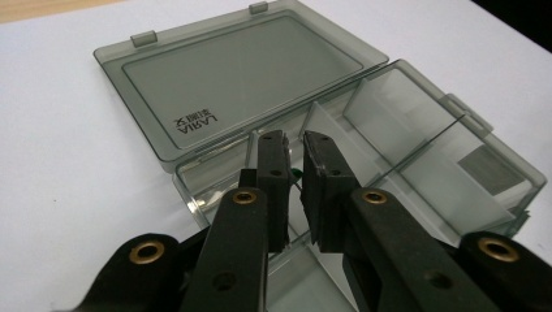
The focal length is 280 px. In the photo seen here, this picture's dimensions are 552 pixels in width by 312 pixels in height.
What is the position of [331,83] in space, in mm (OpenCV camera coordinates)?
(47, -61, 238)

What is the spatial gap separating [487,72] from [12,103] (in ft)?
1.430

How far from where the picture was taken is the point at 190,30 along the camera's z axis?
251mm

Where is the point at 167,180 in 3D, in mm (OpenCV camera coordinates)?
(-70, 15, 182)

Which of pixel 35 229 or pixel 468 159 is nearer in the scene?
pixel 35 229

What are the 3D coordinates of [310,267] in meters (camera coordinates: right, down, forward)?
(0.020, 0.066, 0.168)

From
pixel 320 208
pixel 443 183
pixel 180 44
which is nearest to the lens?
pixel 320 208

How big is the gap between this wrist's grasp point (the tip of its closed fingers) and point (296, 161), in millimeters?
94

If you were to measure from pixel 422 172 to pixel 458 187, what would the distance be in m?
0.024

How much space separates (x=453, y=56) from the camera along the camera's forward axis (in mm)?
317

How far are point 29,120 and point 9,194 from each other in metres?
0.053

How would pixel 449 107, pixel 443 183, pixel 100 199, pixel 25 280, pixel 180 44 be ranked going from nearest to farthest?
pixel 25 280 → pixel 100 199 → pixel 443 183 → pixel 449 107 → pixel 180 44

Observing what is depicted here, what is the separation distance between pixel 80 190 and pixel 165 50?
0.129m

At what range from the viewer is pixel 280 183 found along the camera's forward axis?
79 mm

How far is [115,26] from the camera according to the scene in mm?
247

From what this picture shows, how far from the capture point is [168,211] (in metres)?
0.172

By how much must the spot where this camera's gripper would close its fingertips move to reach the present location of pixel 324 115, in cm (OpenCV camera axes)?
(2.1, -3.4, 6.6)

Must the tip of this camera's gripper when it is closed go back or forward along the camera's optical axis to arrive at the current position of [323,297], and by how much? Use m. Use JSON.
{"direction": "forward", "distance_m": 0.047}

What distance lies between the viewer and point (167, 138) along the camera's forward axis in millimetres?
179

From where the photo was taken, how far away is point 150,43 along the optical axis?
233 millimetres

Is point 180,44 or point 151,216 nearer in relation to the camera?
point 151,216

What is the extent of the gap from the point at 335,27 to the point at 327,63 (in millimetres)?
42

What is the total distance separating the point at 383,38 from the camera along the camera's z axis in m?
0.310

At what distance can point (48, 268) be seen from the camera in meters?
0.146

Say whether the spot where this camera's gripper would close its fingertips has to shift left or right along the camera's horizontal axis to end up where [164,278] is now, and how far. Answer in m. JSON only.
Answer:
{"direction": "left", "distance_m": 0.031}

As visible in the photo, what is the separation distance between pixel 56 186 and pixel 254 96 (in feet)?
0.469

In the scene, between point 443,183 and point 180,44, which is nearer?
point 443,183
